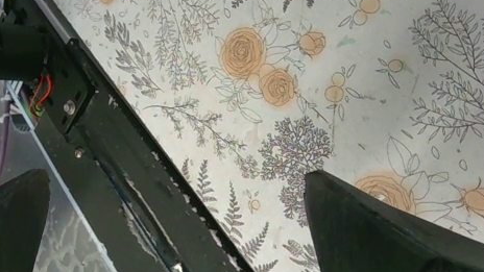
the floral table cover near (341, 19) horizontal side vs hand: right
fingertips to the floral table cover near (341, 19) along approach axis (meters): 0.163
